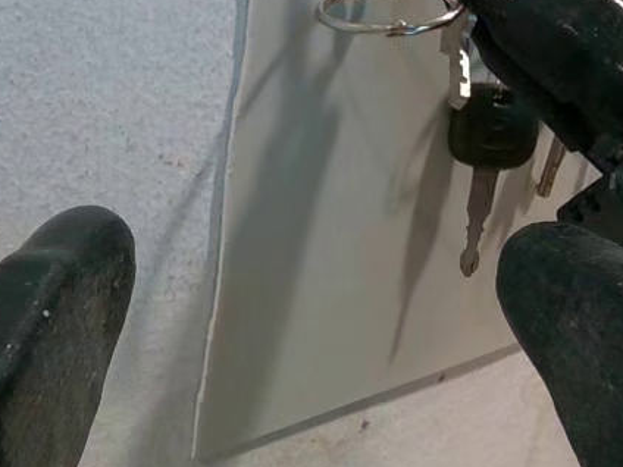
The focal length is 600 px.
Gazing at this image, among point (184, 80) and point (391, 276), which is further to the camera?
point (391, 276)

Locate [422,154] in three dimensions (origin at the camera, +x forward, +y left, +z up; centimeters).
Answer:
(23.4, -4.3, 3.1)

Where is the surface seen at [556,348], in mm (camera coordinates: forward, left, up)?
(88, -35, -16)

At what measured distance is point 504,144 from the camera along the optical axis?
0.231 m

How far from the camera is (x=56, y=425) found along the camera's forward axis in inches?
2.75

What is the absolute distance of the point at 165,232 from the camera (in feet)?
0.576

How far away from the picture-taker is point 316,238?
0.215m

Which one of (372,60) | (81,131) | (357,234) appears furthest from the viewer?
(357,234)

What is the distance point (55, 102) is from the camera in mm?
142

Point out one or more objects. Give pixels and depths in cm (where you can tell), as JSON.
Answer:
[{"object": "keys", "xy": [479, 132], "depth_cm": 22.9}, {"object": "key ring", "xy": [390, 3]}]

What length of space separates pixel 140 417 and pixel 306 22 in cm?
13.6

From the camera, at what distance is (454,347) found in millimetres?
306

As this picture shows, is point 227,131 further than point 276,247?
No

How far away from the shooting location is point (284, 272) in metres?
0.211

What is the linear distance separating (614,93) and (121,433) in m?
0.174

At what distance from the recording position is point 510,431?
391mm

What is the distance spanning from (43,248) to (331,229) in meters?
0.145

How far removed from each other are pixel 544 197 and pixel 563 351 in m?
0.222
